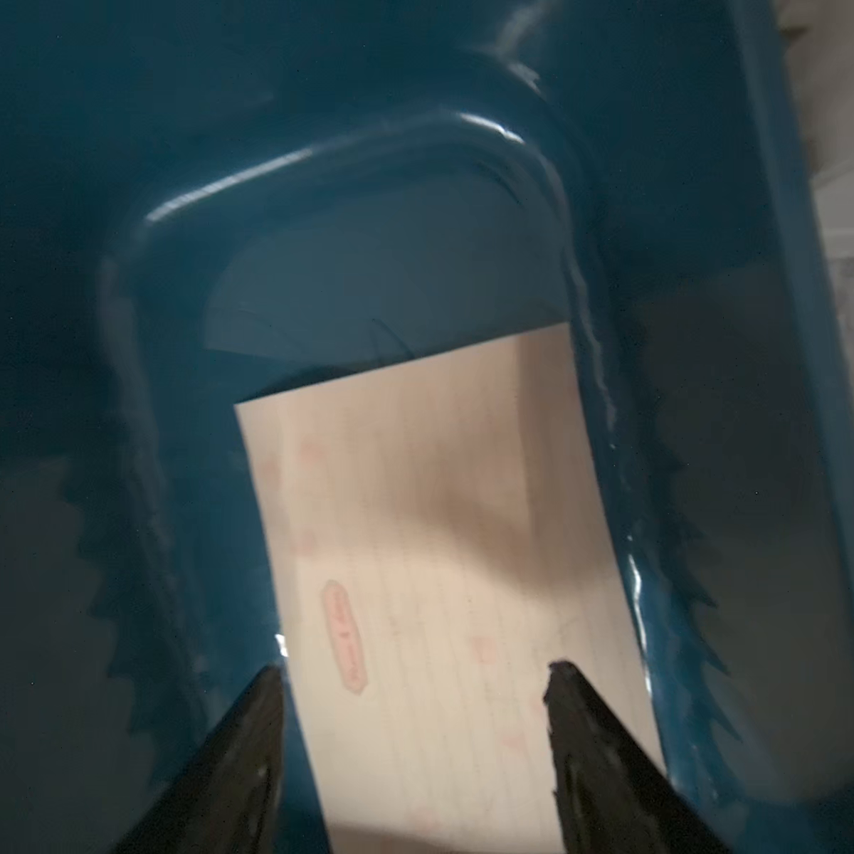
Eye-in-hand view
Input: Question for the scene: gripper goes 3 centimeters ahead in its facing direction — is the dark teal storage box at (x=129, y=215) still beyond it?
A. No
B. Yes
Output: B.
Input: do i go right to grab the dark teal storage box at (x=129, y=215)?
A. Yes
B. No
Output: B.
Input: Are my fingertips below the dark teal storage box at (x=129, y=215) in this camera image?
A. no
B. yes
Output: B.
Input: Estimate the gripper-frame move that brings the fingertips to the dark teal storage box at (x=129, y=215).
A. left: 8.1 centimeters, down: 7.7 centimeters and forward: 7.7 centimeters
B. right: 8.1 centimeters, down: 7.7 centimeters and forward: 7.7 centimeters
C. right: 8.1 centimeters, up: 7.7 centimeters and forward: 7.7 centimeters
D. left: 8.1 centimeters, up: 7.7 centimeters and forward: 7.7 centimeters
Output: D.
